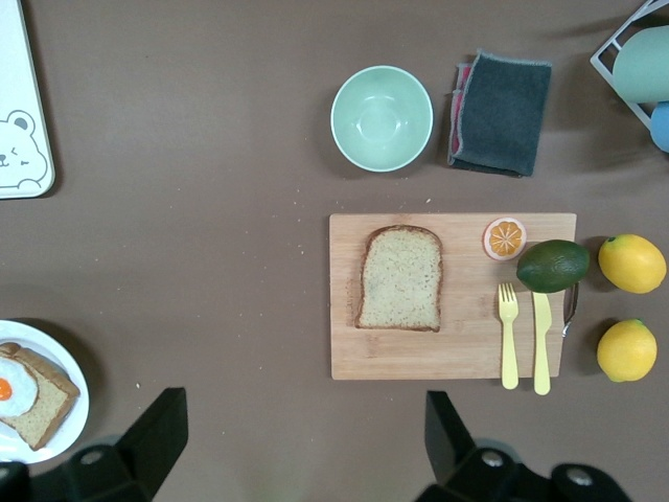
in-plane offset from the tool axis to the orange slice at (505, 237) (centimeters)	23.8 to the right and 3.6 up
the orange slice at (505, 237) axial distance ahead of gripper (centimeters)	37.7
